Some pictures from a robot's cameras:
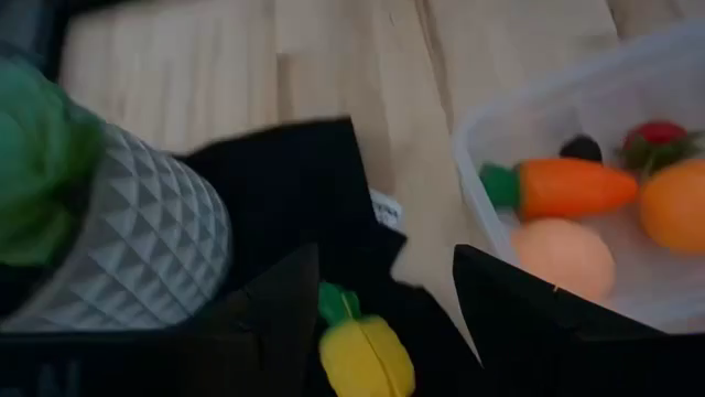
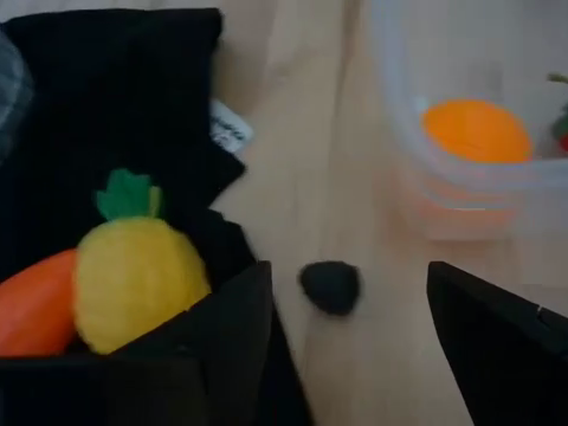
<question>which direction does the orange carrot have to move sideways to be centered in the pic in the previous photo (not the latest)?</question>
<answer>left</answer>
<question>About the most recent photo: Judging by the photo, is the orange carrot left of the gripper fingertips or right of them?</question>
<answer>left</answer>
